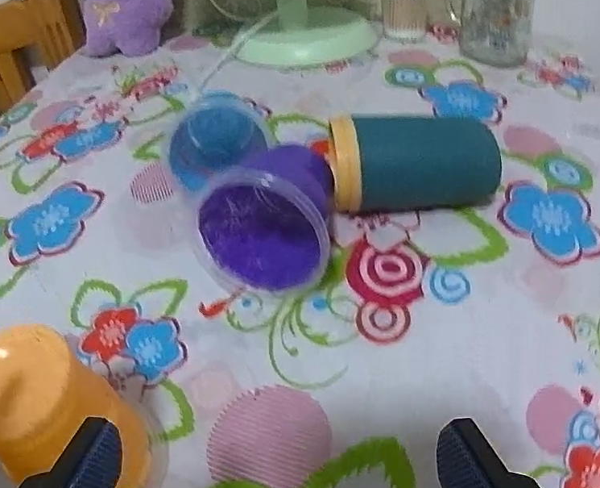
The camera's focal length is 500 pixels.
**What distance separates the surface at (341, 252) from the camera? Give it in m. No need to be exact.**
around 0.31 metres

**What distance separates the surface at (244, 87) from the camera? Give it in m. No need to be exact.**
around 0.50 metres

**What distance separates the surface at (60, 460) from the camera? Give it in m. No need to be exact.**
around 0.09 metres

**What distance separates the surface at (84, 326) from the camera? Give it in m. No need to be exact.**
around 0.28 metres

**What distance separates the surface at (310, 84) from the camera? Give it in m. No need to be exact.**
around 0.49 metres

